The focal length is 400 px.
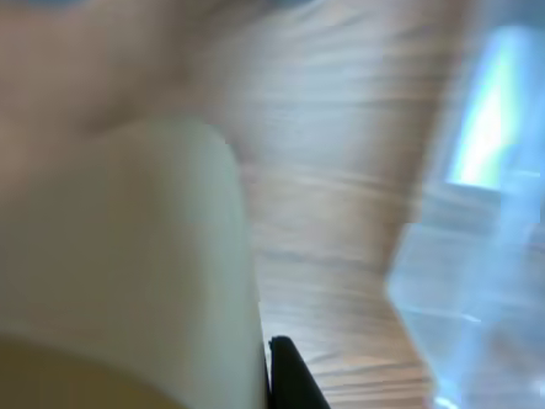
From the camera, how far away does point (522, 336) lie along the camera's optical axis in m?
0.376

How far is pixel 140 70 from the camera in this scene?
0.292 m

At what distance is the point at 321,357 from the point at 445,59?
0.889 feet

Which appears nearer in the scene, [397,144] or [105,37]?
[105,37]

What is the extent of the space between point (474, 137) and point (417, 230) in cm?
8.8

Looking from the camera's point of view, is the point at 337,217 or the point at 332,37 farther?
the point at 337,217

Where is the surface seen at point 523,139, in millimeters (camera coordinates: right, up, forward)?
(204, 53, 327)

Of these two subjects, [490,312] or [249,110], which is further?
[490,312]

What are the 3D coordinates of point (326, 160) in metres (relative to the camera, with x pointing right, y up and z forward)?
(0.043, 0.035, 0.320)

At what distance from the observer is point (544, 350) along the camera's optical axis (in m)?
0.382

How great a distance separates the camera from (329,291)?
13.64 inches

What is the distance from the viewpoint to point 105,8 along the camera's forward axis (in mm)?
281

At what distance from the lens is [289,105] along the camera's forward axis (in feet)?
1.009

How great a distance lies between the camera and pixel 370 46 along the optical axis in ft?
0.995

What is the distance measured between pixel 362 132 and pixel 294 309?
0.160 metres

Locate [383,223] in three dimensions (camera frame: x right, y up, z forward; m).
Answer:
(0.093, -0.016, 0.337)

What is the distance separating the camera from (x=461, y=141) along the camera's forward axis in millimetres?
323

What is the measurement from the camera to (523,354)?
0.381 metres

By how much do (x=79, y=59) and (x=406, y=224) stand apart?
0.286m

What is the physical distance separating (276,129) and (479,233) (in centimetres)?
19.7

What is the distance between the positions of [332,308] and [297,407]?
0.300m
